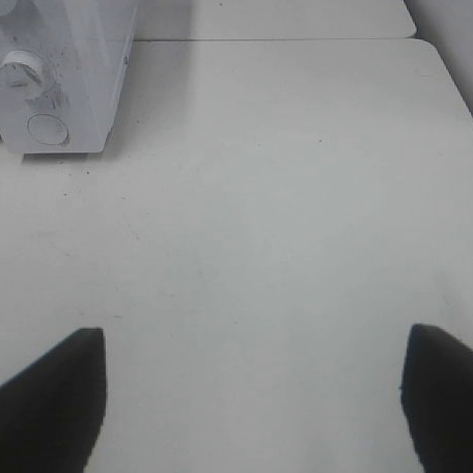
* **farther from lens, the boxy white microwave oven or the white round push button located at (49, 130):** the white round push button
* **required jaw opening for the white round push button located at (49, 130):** 3.6 centimetres
